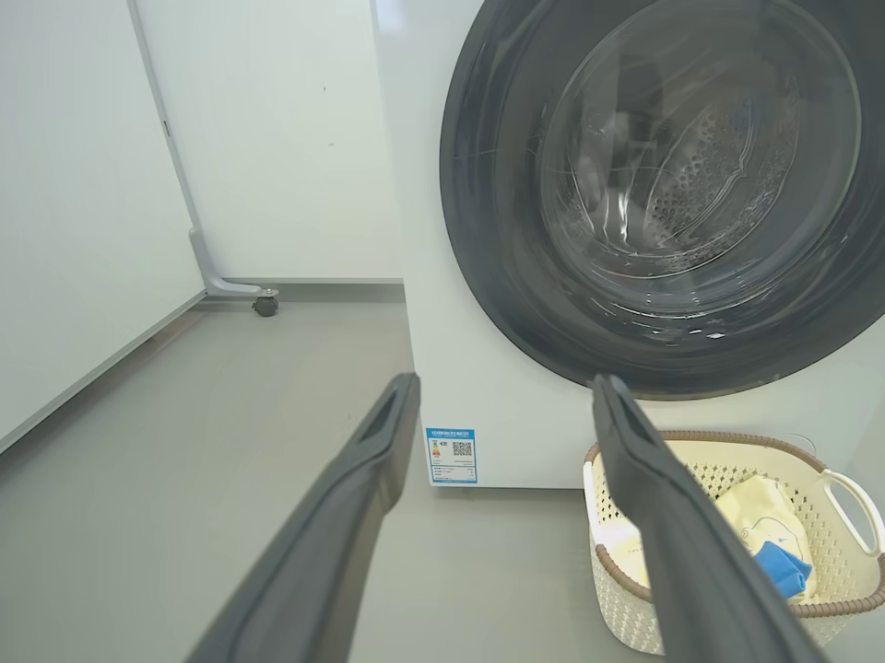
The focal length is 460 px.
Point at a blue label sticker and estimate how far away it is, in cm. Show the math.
Location: (450, 440)
Opposite edges: (427, 457), (474, 454)
Span in the image = sqrt((474 - 427)^2 + (457 - 454)^2) = 47 px
True span: about 6.5 cm
Depth = focal length * true span / span in the image = 460 * 6.5 / 47 = 63.6 cm
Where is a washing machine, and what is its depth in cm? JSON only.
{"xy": [691, 167], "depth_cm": 47.9}
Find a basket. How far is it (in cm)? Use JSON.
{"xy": [724, 457], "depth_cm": 58.7}
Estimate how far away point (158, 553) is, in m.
0.591
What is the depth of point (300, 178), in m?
1.091
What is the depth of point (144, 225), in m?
0.977
